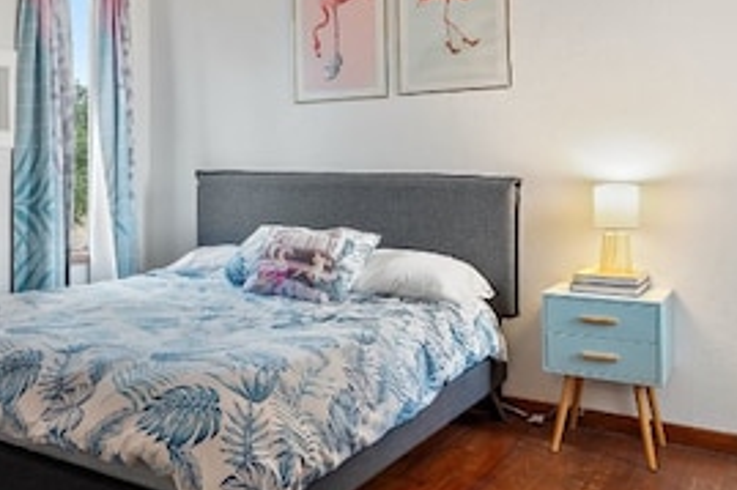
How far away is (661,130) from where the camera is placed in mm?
3797

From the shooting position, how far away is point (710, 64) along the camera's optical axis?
12.1 ft

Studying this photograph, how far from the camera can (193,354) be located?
2.42 m

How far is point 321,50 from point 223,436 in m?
2.77

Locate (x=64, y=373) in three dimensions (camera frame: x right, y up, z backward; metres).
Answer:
(-0.86, -0.37, -2.24)

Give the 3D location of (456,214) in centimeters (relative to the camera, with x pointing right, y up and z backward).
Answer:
(38, 16, -403)

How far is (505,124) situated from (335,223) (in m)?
0.96

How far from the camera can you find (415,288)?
358cm

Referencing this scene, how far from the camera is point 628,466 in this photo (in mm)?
3602

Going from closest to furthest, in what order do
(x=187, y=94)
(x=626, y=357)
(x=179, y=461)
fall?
(x=179, y=461), (x=626, y=357), (x=187, y=94)

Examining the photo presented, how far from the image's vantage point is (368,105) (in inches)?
169

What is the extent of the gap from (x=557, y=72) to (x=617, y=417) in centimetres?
154

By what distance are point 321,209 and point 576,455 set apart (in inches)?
62.4

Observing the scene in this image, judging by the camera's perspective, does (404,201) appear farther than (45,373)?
Yes

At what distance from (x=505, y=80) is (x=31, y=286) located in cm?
257

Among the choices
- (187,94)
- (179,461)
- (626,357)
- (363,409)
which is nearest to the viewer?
(179,461)

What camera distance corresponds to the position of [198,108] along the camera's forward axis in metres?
4.75

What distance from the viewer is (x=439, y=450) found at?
366cm

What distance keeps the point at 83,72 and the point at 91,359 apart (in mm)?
2608

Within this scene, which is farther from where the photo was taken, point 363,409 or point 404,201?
point 404,201

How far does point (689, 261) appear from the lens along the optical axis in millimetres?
3822

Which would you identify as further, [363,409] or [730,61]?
[730,61]

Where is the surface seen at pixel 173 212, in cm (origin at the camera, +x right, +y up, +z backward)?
(-121, 20, -492)
